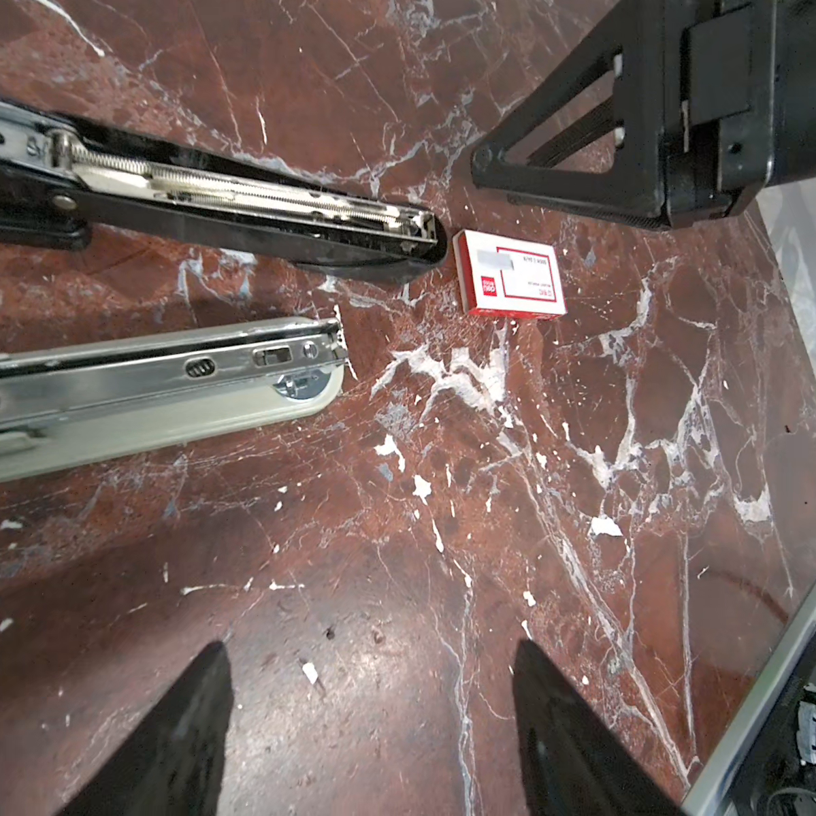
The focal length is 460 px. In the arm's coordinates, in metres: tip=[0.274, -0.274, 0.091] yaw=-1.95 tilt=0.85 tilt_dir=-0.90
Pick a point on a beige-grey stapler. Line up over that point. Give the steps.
Beige-grey stapler: at (75, 403)
Going straight down, the gripper lands at: (252, 612)
Offset right in the image ≈ -0.060 m
Offset up in the image ≈ 0.058 m
Image right, in the arm's axes = (cos(yaw), sin(yaw)) = (cos(-1.95), sin(-1.95)) = (-0.370, -0.929)
Image up, in the arm's axes = (-sin(yaw), cos(yaw)) = (0.929, -0.370)
Move = offset right * image right + offset up * image up = -0.060 * (-0.370, -0.929) + 0.058 * (0.929, -0.370) = (0.076, 0.034) m
New position = tip + move = (0.274, -0.274) + (0.076, 0.034) = (0.350, -0.240) m
Length of the move = sqrt(0.076^2 + 0.034^2) = 0.083 m
Lined up before the move (within 0.02 m)? 0.083 >= 0.02, so no
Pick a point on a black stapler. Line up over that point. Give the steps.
Black stapler: at (216, 205)
Going straight down, the gripper lands at: (252, 612)
Offset right in the image ≈ -0.028 m
Offset up in the image ≈ 0.129 m
Image right, in the arm's axes = (cos(yaw), sin(yaw)) = (cos(-1.95), sin(-1.95)) = (-0.370, -0.929)
Image up, in the arm's axes = (-sin(yaw), cos(yaw)) = (0.929, -0.370)
Move = offset right * image right + offset up * image up = -0.028 * (-0.370, -0.929) + 0.129 * (0.929, -0.370) = (0.130, -0.022) m
New position = tip + move = (0.274, -0.274) + (0.130, -0.022) = (0.404, -0.296) m
Length of the move = sqrt(0.130^2 + (-0.022)^2) = 0.132 m
Lined up before the move (within 0.02 m)? 0.132 >= 0.02, so no
